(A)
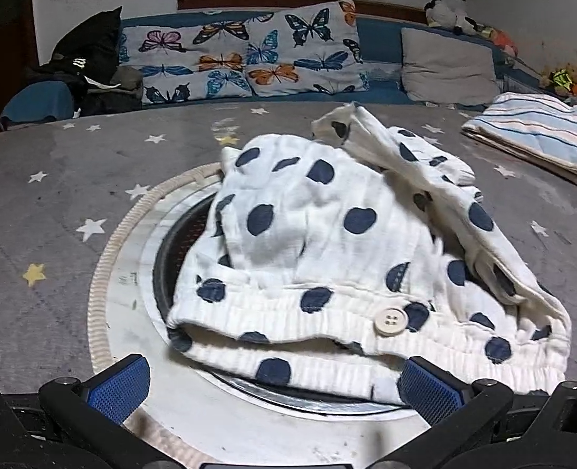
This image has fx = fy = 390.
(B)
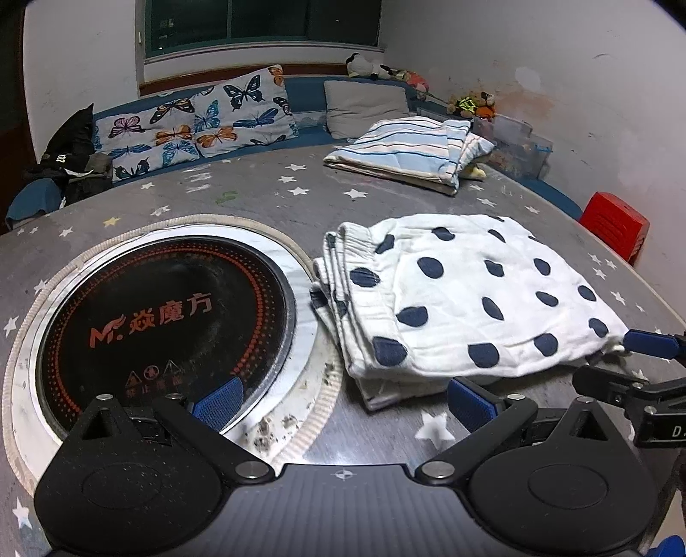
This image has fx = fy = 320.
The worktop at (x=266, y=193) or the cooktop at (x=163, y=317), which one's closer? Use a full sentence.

Looking at the cooktop at (x=163, y=317) and the worktop at (x=266, y=193), what sits nearer the lens is the cooktop.

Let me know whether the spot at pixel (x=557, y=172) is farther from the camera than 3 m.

No.

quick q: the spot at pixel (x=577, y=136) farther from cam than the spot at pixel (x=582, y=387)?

Yes.

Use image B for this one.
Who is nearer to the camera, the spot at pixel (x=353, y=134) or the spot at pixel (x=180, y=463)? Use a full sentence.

Of the spot at pixel (x=353, y=134) and the spot at pixel (x=180, y=463), nearest the camera position is the spot at pixel (x=180, y=463).

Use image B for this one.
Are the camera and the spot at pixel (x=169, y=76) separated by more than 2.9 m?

No.

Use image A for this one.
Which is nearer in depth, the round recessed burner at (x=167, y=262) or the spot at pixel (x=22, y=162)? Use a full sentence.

Weighing the round recessed burner at (x=167, y=262) against the spot at pixel (x=22, y=162) for camera distance, the nearer is the round recessed burner at (x=167, y=262).

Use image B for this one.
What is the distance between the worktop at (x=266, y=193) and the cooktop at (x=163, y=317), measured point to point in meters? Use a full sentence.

The distance of the worktop at (x=266, y=193) from the cooktop at (x=163, y=317) is about 0.229 m.

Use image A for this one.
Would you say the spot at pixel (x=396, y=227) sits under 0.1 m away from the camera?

No.

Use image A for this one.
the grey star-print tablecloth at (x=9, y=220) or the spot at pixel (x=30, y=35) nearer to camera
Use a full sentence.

Between the grey star-print tablecloth at (x=9, y=220) and the spot at pixel (x=30, y=35), the one that comes first in depth is the grey star-print tablecloth at (x=9, y=220).

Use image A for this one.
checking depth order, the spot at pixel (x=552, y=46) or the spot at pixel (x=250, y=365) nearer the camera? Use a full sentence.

Comparing how far the spot at pixel (x=552, y=46) and the spot at pixel (x=250, y=365) are from the camera, the nearer is the spot at pixel (x=250, y=365).

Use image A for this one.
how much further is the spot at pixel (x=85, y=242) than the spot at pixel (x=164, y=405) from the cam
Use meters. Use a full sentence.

The spot at pixel (x=85, y=242) is farther from the camera than the spot at pixel (x=164, y=405) by 0.111 m.

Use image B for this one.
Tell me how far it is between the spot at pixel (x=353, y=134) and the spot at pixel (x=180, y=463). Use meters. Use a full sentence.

Going straight from the spot at pixel (x=353, y=134) to the spot at pixel (x=180, y=463) covers 2.140 m.

